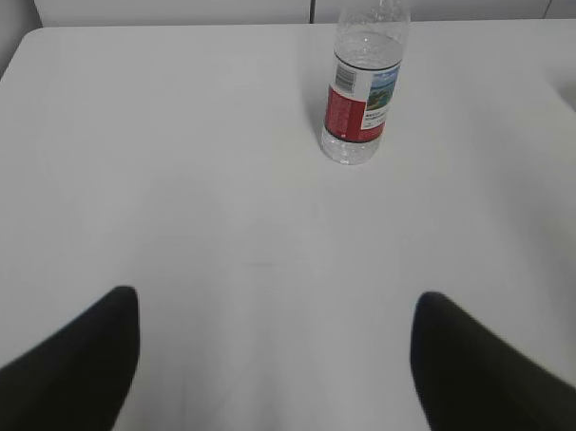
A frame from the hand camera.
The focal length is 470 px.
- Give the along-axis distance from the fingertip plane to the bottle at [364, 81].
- ~325 mm
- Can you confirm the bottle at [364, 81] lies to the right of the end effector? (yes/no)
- yes
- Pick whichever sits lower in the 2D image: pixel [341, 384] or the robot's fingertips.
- pixel [341, 384]
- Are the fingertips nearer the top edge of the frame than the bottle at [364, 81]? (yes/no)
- no
